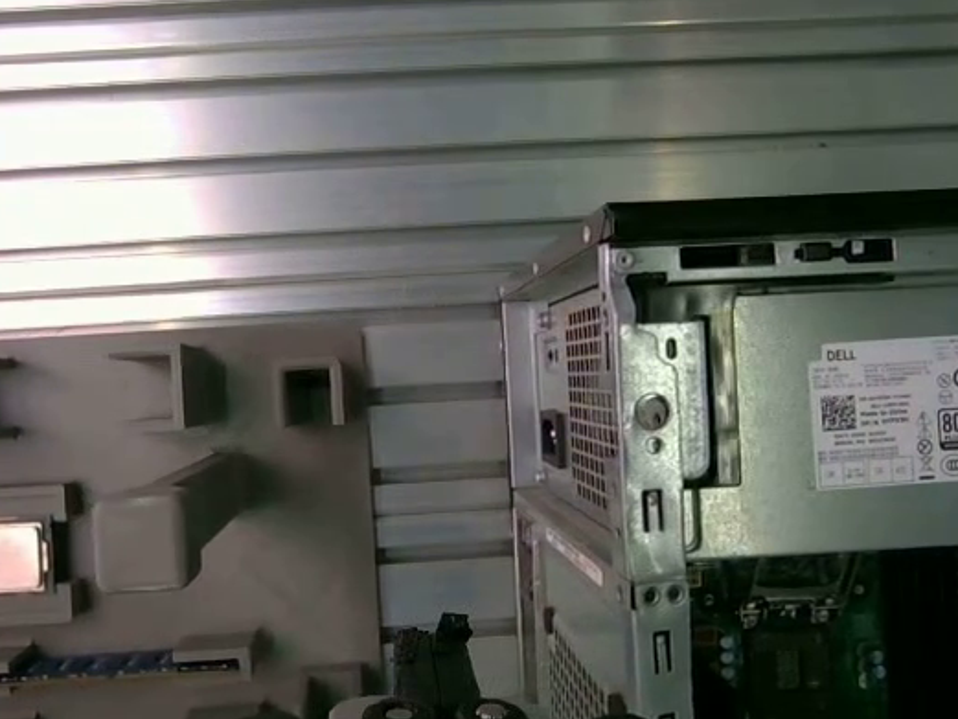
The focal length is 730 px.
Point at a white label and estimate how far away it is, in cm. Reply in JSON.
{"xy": [892, 401], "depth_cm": 21.0}
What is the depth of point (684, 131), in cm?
37.0
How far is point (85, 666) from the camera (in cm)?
34.1
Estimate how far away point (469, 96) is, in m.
0.368
